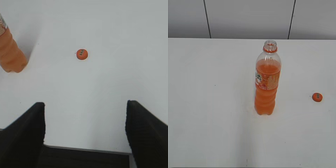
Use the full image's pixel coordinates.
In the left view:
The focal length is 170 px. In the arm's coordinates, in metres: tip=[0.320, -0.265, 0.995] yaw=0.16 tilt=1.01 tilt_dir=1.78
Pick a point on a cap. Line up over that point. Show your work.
Cap: pixel (82, 53)
Where the gripper would land: (94, 163)
Offset right in the image ~ -0.019 m
Offset up in the image ~ 0.252 m
Image right, in the arm's axes = (cos(yaw), sin(yaw)) = (cos(0.16), sin(0.16)) = (0.987, 0.159)
Image up, in the arm's axes = (-sin(yaw), cos(yaw)) = (-0.159, 0.987)
Move = offset right * image right + offset up * image up = -0.019 * (0.987, 0.159) + 0.252 * (-0.159, 0.987) = (-0.059, 0.246) m
Goal = tip + move = (0.320, -0.265) + (-0.059, 0.246) = (0.261, -0.019) m
Length of the move = sqrt((-0.059)**2 + 0.246**2) = 0.253 m
Lined up to begin with (within 0.02 m)? 0.253 >= 0.02, so no
